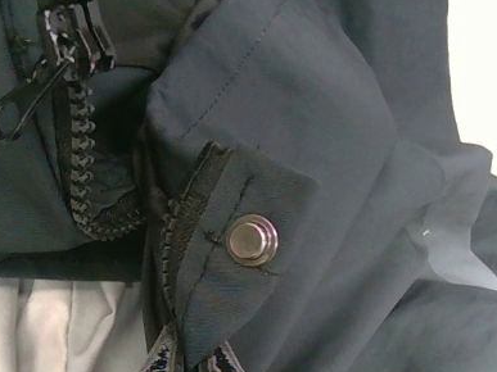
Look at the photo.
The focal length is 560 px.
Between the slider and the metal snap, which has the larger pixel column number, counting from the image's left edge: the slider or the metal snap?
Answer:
The metal snap.
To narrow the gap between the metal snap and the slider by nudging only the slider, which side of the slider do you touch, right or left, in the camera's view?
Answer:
Left.
